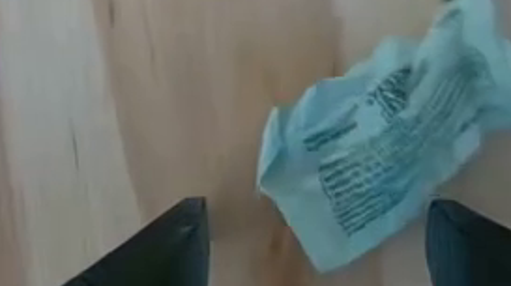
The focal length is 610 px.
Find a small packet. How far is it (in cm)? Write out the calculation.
Position in the image: (379, 133)
Edge pixels: (281, 210), (510, 45)
Apparent size = sqrt((510 - 281)^2 + (210 - 45)^2) = 282 px
Actual size ≈ 4.8 cm
Distance from the camera = focal length * actual size / apparent size = 610 * 4.8 / 282 = 10.4 cm
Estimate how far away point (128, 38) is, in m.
0.109
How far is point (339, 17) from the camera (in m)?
0.110
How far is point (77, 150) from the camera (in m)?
0.110
